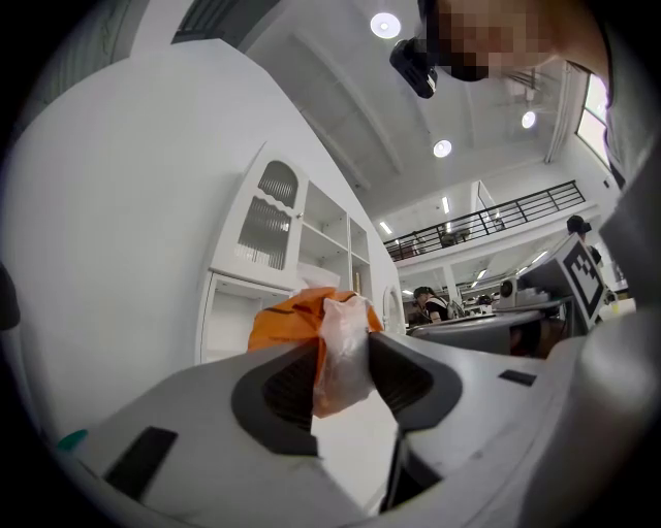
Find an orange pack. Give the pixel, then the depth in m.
[294, 319], 0.11 m
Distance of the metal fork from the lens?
I'd need a view that shows the metal fork, and this one doesn't.
